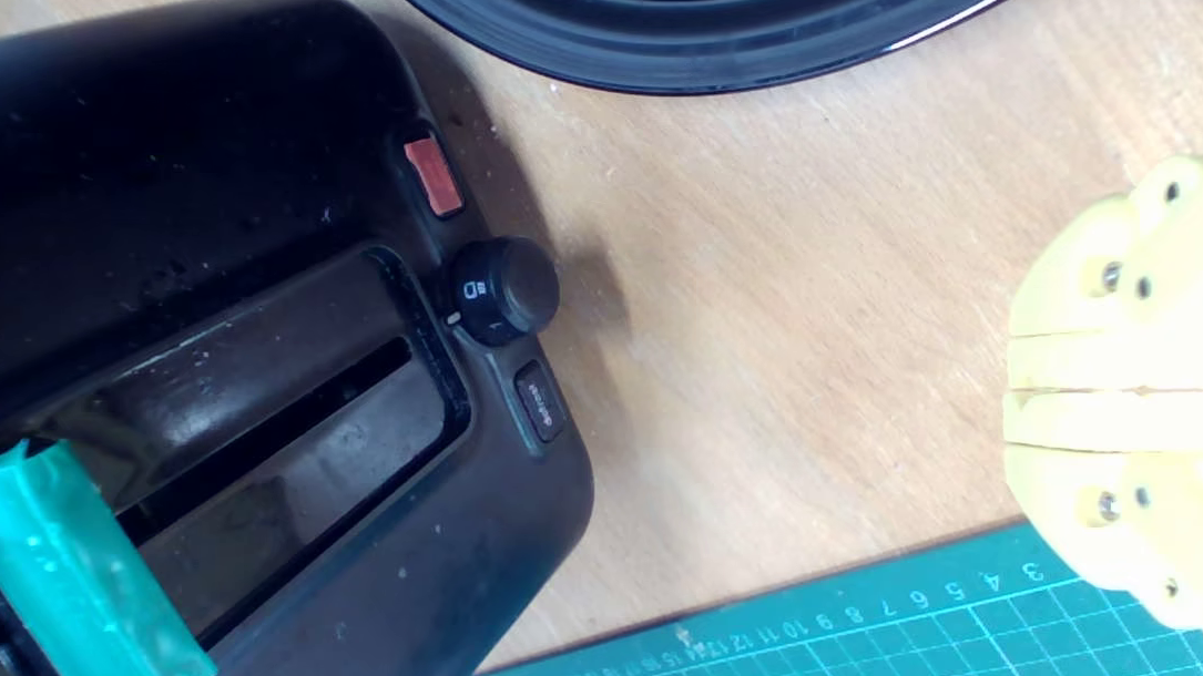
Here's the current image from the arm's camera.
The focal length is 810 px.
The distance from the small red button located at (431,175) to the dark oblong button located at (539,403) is 9.3 cm.
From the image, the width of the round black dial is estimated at 4.1 cm.
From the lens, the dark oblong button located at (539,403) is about 31.5 cm away.
